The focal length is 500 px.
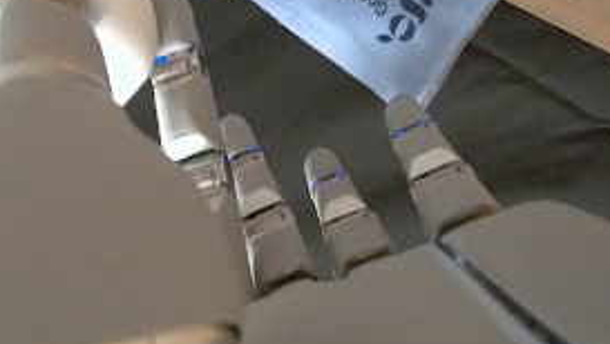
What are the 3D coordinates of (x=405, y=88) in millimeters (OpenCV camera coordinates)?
(38, -31, 204)

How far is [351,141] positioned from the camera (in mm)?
608

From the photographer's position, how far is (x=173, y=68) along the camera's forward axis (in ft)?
0.462

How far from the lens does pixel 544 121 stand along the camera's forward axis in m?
0.521

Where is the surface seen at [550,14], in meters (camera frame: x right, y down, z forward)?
(0.225, -0.136, 0.504)

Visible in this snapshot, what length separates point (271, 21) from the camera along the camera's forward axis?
68.9 centimetres

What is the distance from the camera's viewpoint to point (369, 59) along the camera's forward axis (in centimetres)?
21.0

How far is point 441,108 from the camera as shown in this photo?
566mm

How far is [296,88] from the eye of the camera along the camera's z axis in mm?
655

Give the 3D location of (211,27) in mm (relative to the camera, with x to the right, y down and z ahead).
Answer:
(-146, -201, 739)

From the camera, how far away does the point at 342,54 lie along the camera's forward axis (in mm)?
216

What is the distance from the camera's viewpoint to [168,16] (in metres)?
0.144
